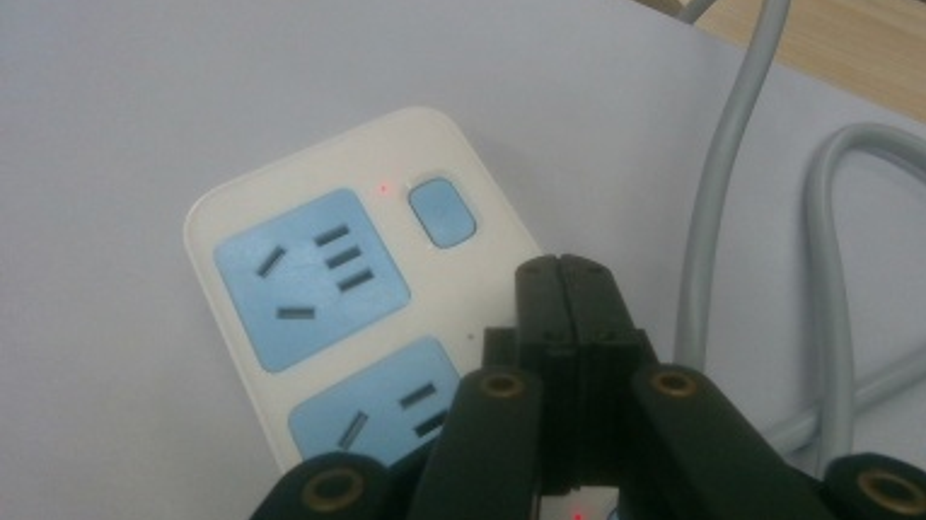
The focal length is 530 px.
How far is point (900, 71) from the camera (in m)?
0.227
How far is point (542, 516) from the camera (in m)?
0.082
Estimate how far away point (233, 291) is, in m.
0.114
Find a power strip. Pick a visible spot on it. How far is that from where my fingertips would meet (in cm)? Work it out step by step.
Where the fingertips would meet: at (553, 294), depth ≈ 11.2 cm
Power strip: at (356, 245), depth ≈ 12.0 cm
Ahead = object depth - fingertip depth = 12.0 - 11.2 = 0.8 cm
Right of the fingertips ≈ -4.4 cm
Down from the fingertips ≈ -1.1 cm
Total distance = √(ahead² + right² + down²) = √(0.8² + (-4.4)² + (-1.1)²) = 4.6 cm
